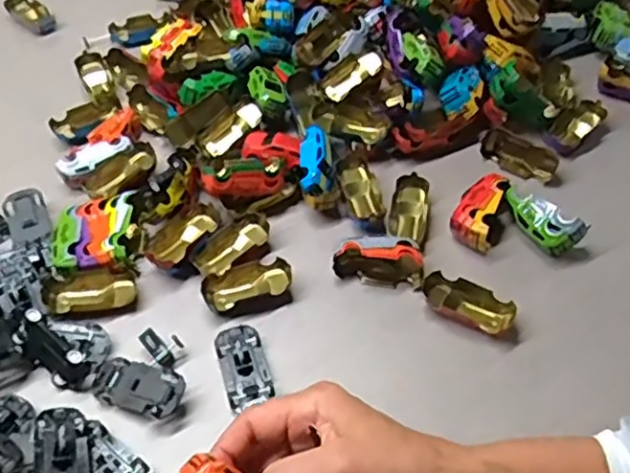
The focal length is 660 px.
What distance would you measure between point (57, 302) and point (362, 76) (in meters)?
0.327

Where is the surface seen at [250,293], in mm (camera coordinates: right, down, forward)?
(-48, 42, 484)

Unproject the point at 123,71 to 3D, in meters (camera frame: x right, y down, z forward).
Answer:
(-0.189, -0.163, 0.647)

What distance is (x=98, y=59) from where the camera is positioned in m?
0.647

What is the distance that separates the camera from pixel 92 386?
433mm

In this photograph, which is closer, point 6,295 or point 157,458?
point 157,458

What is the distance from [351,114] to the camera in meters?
0.575

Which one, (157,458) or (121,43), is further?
(121,43)

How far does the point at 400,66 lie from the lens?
24.31 inches

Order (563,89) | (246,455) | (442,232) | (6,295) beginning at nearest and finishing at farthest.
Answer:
(246,455) → (6,295) → (442,232) → (563,89)

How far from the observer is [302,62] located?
0.612 meters

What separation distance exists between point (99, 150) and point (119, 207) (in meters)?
0.073

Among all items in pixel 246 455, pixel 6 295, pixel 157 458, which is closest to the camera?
pixel 246 455

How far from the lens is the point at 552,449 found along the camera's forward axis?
32.7 centimetres

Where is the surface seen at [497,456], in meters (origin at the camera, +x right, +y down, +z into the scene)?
(0.090, 0.108, 0.322)

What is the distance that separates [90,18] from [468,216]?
472 millimetres

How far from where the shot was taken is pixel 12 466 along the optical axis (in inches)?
15.18

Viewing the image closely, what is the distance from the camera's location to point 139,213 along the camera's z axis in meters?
0.506

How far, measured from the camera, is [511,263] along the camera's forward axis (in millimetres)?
488

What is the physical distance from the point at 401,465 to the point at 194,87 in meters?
0.391

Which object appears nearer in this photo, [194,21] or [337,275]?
[337,275]

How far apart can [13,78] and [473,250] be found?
1.542 ft

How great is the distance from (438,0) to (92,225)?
38.9cm
